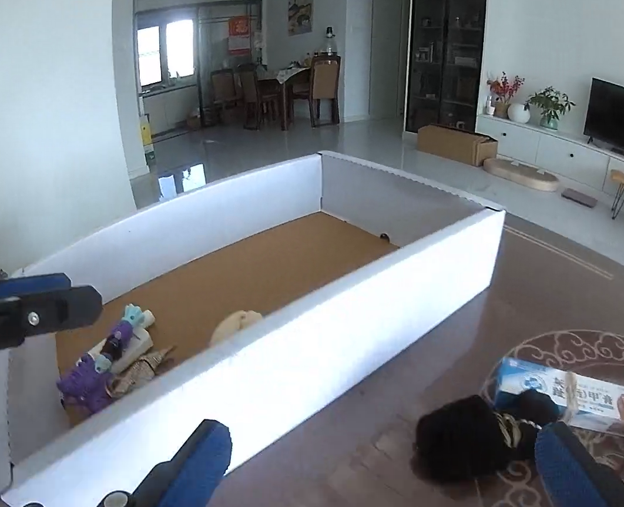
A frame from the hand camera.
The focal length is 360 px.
The camera's distance to the purple toy at (87, 374) is greater than its distance to the point at (500, 380) by 41 mm.
The offset in depth of the point at (238, 38) relative to the blue-white carton at (569, 395) is 4757 mm.
Straight-line distance, the purple toy at (87, 374) to the point at (603, 262): 672 mm.
The camera's distance to the point at (473, 398) comes out to 208 mm.
The point at (582, 175) lies at roughly 2127 mm from the camera.
From where the picture was taken, the point at (603, 262) is about 419 mm away.
The camera's distance to the point at (264, 249) comes out to 501 mm.
